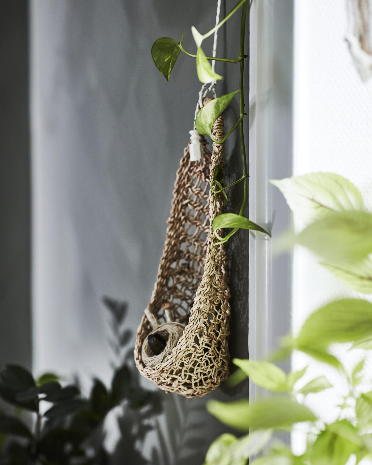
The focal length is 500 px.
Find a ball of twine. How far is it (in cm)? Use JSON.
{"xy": [168, 336], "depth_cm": 76.6}
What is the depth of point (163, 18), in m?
0.869
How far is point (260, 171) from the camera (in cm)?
62.8
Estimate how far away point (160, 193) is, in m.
0.921
